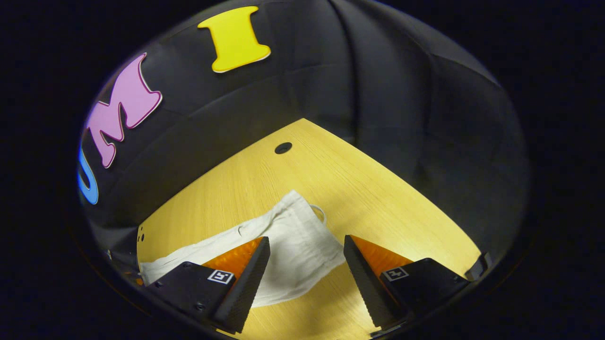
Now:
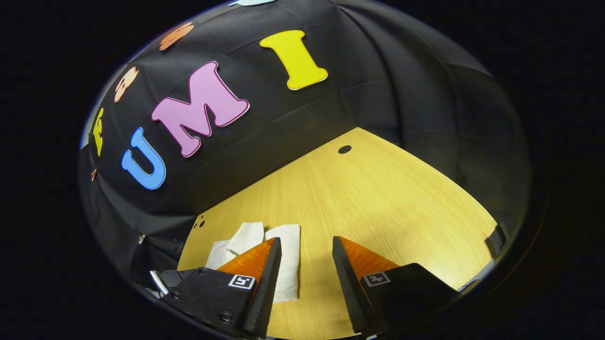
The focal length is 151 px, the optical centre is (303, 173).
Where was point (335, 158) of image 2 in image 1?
[271, 160]
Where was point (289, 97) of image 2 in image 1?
[215, 83]
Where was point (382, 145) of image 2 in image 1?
[332, 143]
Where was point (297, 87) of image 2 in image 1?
[224, 69]
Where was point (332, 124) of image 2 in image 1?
[268, 116]
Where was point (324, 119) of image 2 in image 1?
[258, 109]
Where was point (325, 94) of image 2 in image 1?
[263, 77]
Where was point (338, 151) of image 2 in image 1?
[275, 150]
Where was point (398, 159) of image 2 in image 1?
[357, 165]
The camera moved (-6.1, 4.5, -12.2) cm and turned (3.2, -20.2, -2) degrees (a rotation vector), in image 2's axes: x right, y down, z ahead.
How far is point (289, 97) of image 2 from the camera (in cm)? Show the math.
In image 1: (215, 83)
Lens distortion: too large to triangulate
Depth ~ 47.2 cm
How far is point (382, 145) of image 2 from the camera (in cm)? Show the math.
In image 1: (332, 143)
Lens distortion: too large to triangulate
Depth ~ 43.3 cm
